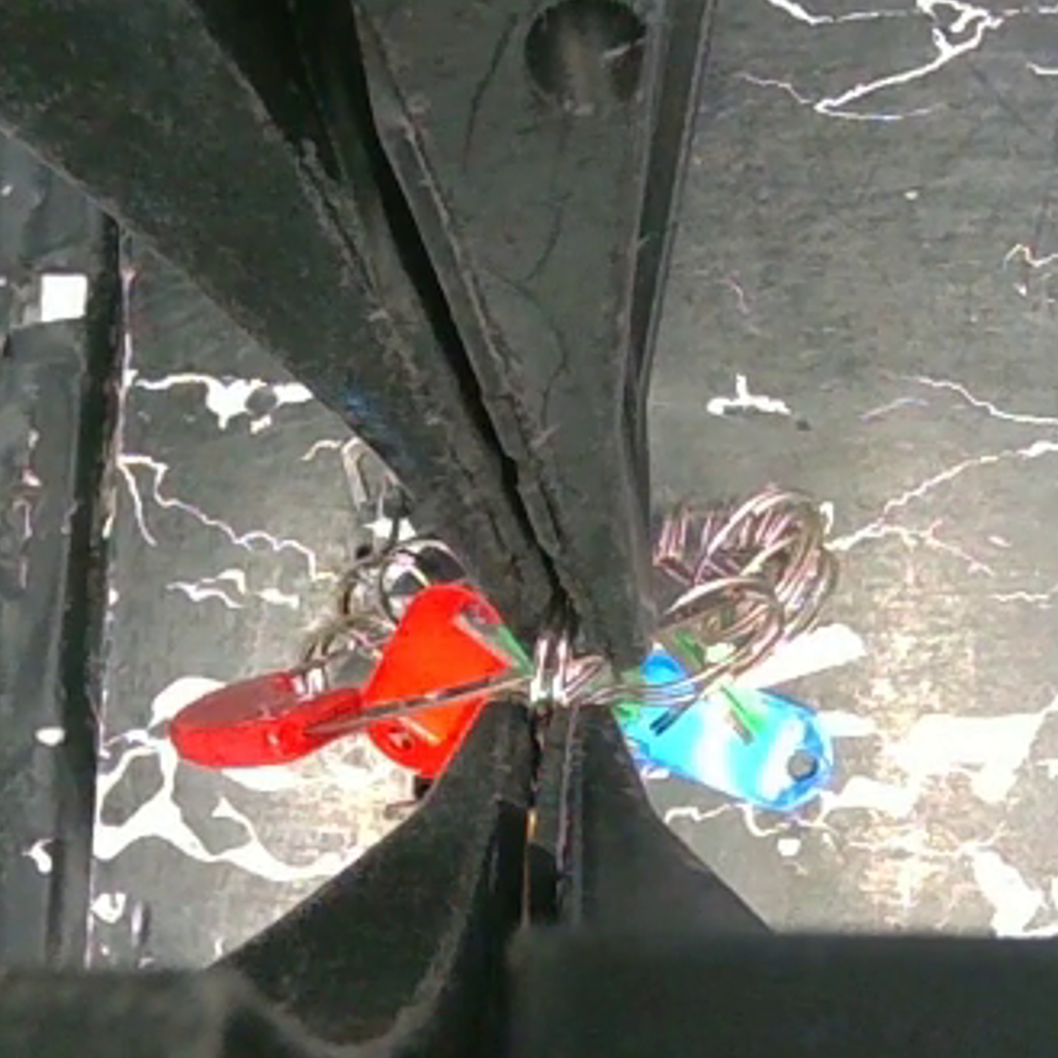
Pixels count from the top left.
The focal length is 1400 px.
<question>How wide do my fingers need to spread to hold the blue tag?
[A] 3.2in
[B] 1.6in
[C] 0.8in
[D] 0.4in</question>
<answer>C</answer>
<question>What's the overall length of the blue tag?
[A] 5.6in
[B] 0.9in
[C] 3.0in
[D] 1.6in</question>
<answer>D</answer>
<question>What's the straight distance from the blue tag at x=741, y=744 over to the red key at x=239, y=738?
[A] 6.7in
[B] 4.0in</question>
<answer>B</answer>
